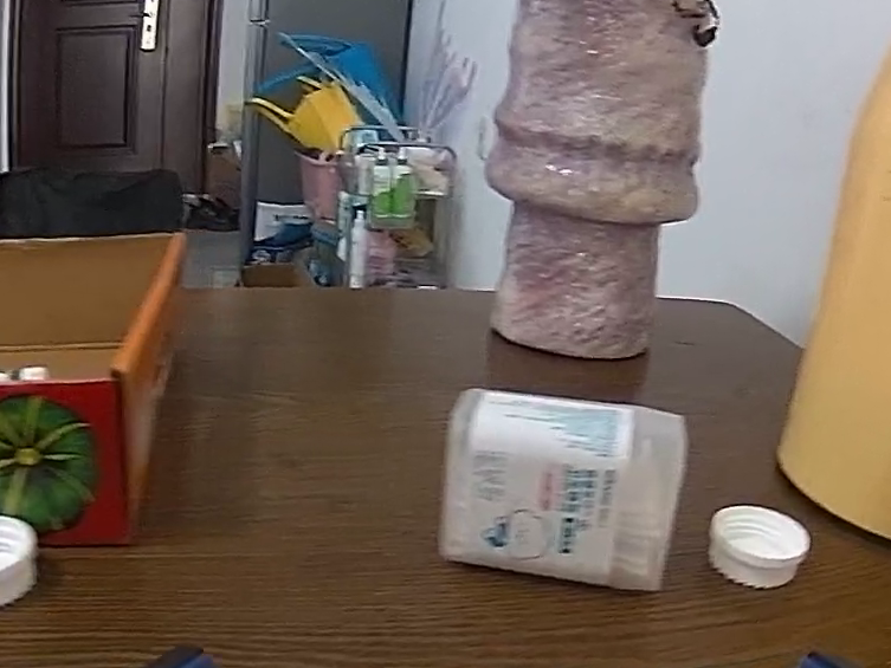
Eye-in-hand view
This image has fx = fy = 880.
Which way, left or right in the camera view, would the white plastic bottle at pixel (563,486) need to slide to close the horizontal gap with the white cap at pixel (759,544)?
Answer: right
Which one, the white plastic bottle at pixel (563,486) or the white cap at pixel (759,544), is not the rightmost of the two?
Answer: the white plastic bottle
